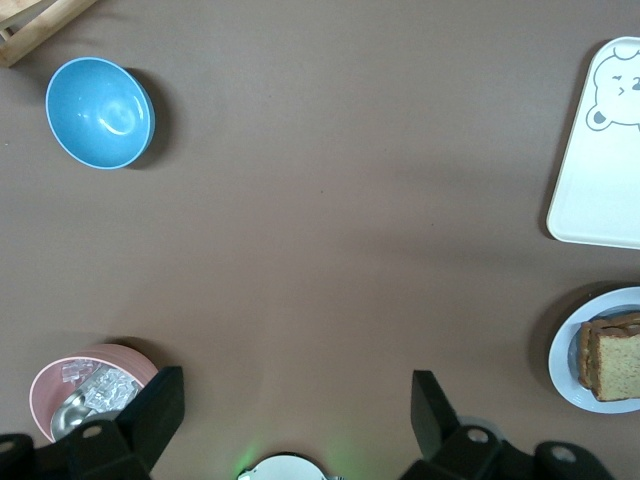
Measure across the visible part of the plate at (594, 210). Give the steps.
Physical size ~ 25.3 cm
Edge pixels: (593, 57), (593, 244)
Size in pixels = 244 - 57 = 187 px
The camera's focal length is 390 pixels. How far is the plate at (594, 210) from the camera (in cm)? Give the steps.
Depth = focal length * physical size / size in pixels = 390 * 25.3 / 187 = 52.8 cm
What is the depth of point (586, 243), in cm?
56.3
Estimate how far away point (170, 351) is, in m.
0.65
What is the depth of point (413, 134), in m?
0.53
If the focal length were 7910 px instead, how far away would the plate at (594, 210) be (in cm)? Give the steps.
Depth = focal length * physical size / size in pixels = 7910 * 25.3 / 187 = 1070.2 cm
